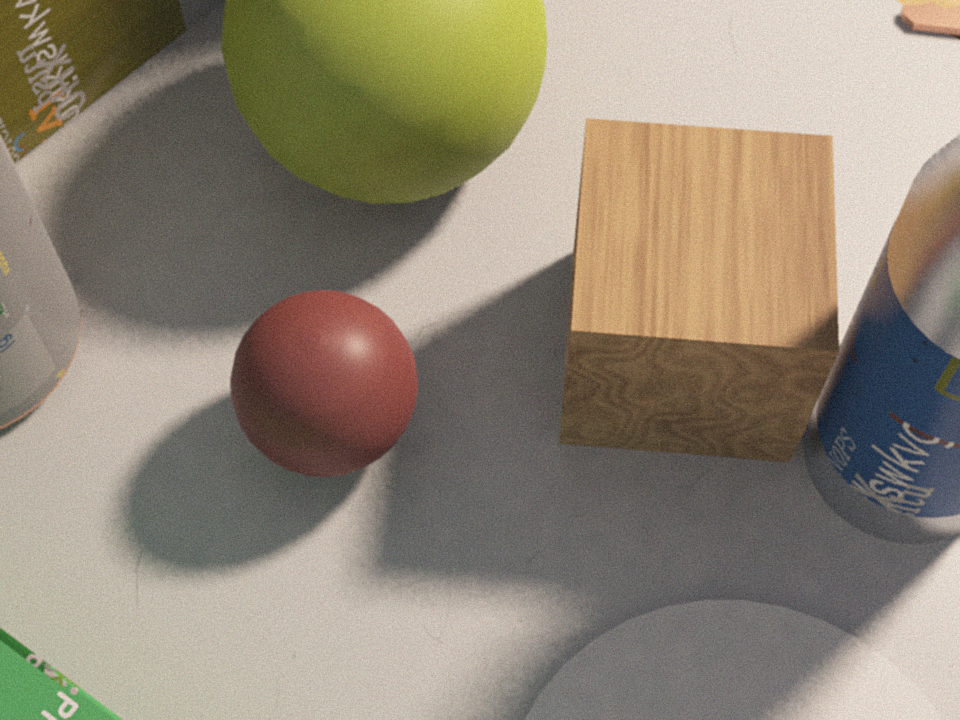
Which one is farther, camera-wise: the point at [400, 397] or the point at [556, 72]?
the point at [556, 72]

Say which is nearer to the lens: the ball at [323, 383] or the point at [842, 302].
the ball at [323, 383]

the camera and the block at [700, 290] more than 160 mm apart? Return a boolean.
true

